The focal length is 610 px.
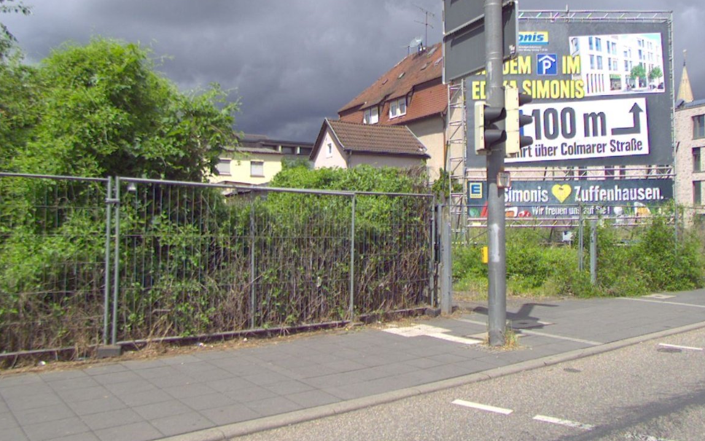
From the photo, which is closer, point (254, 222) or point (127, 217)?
point (127, 217)

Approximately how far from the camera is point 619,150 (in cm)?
1752

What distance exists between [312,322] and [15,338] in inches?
144

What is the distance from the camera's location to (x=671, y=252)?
14.7 meters

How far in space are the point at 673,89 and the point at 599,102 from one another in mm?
2290

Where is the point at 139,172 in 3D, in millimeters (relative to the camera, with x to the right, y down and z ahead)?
(-2642, -571, 7480)

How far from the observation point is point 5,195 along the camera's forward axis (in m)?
7.65

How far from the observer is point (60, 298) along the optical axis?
6.74 m

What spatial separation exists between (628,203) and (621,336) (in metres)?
10.4

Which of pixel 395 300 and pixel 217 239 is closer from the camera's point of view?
pixel 217 239

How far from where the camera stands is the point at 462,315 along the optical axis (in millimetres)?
9957

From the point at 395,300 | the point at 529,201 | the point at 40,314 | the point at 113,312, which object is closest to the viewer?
the point at 40,314

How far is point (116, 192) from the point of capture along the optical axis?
756 cm

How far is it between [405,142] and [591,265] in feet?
58.1

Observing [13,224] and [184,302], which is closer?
[184,302]

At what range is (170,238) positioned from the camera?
7635mm

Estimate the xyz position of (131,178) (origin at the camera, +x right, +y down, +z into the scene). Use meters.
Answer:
(-2.53, -0.46, 6.93)

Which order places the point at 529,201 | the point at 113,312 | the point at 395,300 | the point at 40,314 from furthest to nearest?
the point at 529,201 → the point at 395,300 → the point at 113,312 → the point at 40,314

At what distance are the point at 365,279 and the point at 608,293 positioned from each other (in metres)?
6.67

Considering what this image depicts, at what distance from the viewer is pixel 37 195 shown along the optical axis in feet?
24.4

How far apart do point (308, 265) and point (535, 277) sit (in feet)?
22.7

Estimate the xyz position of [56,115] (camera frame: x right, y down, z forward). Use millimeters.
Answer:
(-3575, -1210, 7281)

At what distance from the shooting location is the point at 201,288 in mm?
7700
